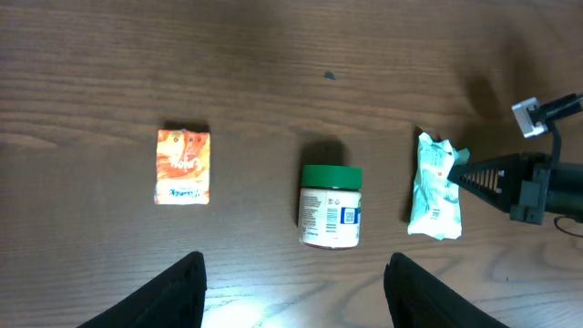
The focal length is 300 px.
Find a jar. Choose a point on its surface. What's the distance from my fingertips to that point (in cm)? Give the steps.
Where the fingertips would meet: pixel (290, 269), depth ≈ 9.5 cm
Jar: pixel (329, 222), depth ≈ 29.5 cm
Forward = object depth − fingertip depth = 29.5 − 9.5 = 20.0 cm
Right of the fingertips ≈ 3.6 cm
Down from the fingertips ≈ 2.4 cm
Straight-line distance = √(forward² + right² + down²) = √(20.0² + 3.6² + 2.4²) = 20.5 cm
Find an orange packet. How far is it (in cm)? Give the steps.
Pixel: (183, 149)
Edges: (181, 203), (182, 130)
Apparent size = √((182 − 181)² + (203 − 130)²) = 73 px
True size ≈ 7.3 cm
Distance from the camera = focal length × true size / apparent size = 300 × 7.3 / 73 = 30.0 cm
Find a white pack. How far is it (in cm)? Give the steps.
Pixel: (435, 217)
Edges: (434, 237), (445, 140)
Apparent size = √((445 − 434)² + (237 − 140)²) = 98 px
True size ≈ 12.8 cm
Distance from the camera = focal length × true size / apparent size = 300 × 12.8 / 98 = 39.2 cm
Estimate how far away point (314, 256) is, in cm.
35.8
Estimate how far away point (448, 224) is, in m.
0.383
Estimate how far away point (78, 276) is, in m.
0.295
